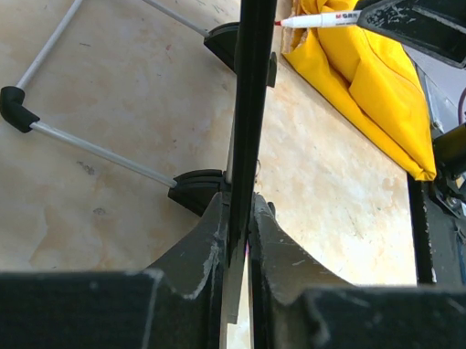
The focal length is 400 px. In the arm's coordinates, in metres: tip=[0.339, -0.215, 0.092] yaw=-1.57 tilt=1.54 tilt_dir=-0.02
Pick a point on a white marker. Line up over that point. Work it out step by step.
White marker: at (341, 17)
Where the gripper would land: (143, 273)
Error right in the picture: about 0.077 m
Error up in the picture: about 0.170 m
Picture right, in the arm's axes = (cos(yaw), sin(yaw)) = (cos(-1.57), sin(-1.57)) = (0.001, -1.000)
Picture up, in the arm's axes = (-sin(yaw), cos(yaw)) = (1.000, 0.001)
Move = error right * picture right + error up * picture up = 0.077 * (0.001, -1.000) + 0.170 * (1.000, 0.001) = (0.170, -0.077) m
Target = tip + move = (0.339, -0.215) + (0.170, -0.077) = (0.509, -0.292) m
Length of the move = sqrt(0.170^2 + (-0.077)^2) = 0.187 m
Lined up to begin with (within 0.02 m)? 0.187 >= 0.02, so no
